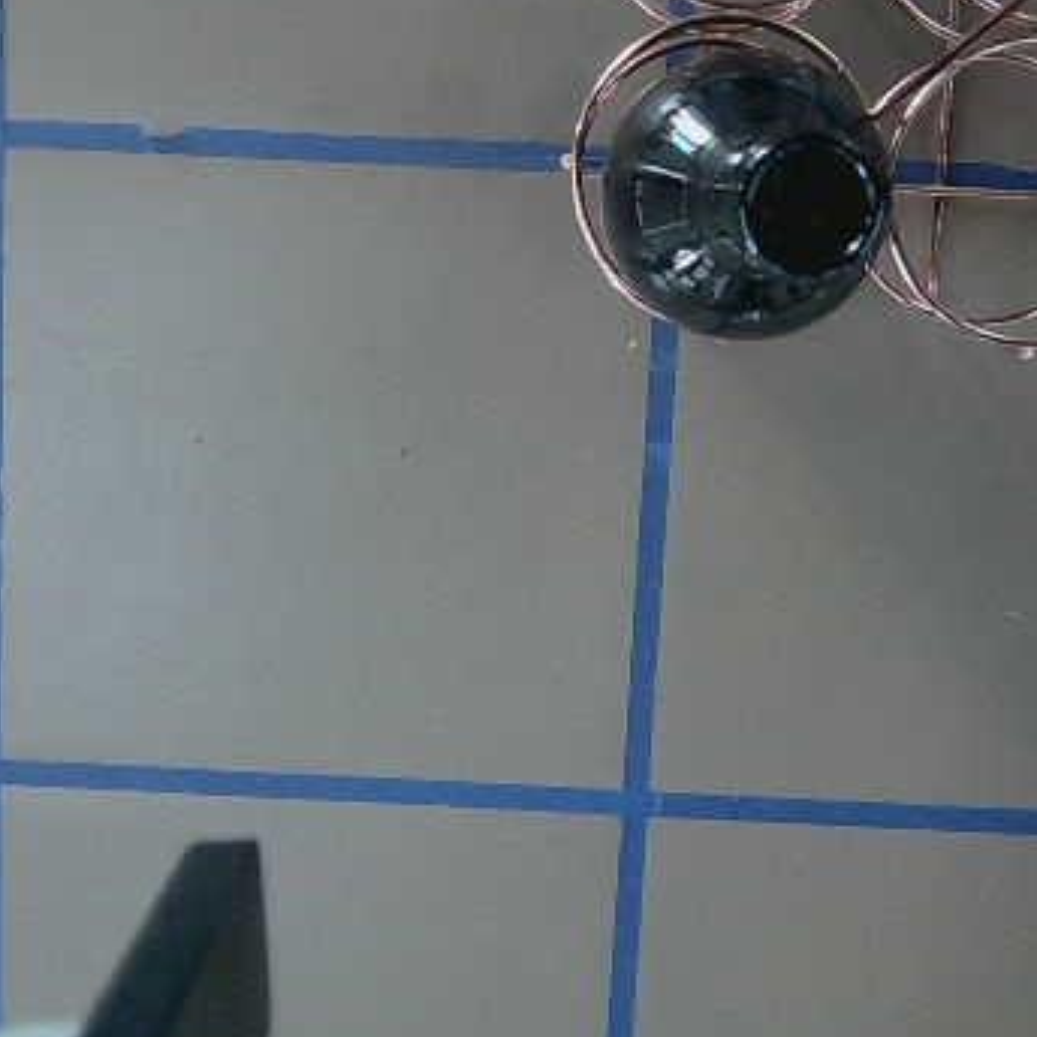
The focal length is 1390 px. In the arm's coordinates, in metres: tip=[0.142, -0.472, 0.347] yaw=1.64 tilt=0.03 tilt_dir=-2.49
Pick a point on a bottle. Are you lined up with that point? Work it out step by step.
Bottle: at (746, 173)
Spot straight below the gripper: (631, 444)
Error right in the picture ≈ 0.017 m
Error up in the picture ≈ 0.084 m
Picture right, in the arm's axes = (cos(yaw), sin(yaw)) = (cos(1.64), sin(1.64)) = (-0.069, 0.998)
Picture up, in the arm's axes = (-sin(yaw), cos(yaw)) = (-0.998, -0.069)
Move = error right × picture right + error up × picture up = 0.017 × (-0.069, 0.998) + 0.084 × (-0.998, -0.069) = (-0.085, 0.011) m
New position = tip + move = (0.142, -0.472) + (-0.085, 0.011) = (0.057, -0.461) m
Length of the move = √((-0.085)² + 0.011²) = 0.086 m
Lined up (within 0.02 m)? 0.086 ≥ 0.02, so no
